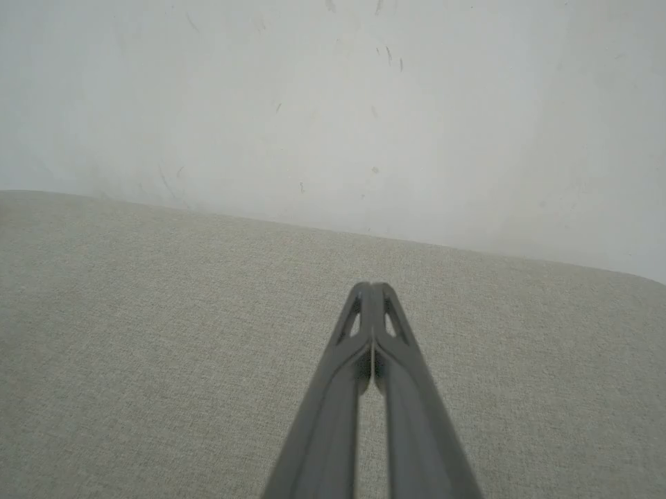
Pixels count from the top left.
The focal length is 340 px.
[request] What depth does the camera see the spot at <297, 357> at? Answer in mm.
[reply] Around 275mm.
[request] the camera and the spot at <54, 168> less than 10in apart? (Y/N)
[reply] N.
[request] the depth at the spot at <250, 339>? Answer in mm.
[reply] Around 291mm.
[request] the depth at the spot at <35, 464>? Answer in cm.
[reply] Around 21.8cm.
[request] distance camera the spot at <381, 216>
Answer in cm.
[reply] Around 60.3cm.
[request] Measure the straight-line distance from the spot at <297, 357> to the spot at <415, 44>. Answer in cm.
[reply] Around 41.7cm.
